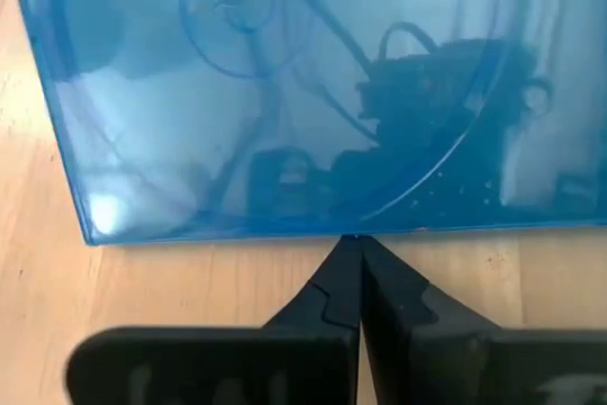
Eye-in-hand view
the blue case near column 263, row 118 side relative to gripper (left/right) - Left
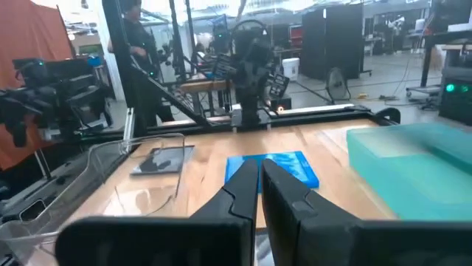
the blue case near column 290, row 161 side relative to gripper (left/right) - Right
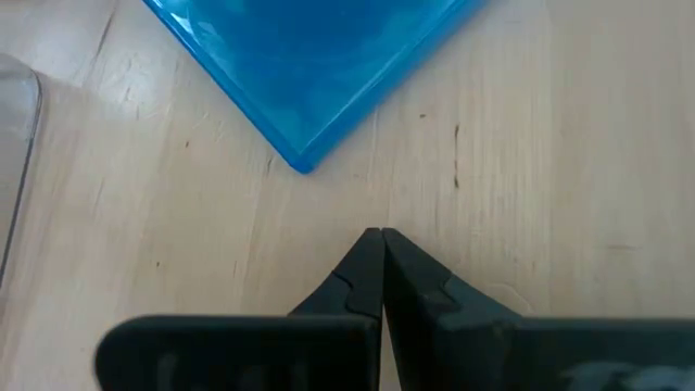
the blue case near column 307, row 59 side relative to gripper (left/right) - Left
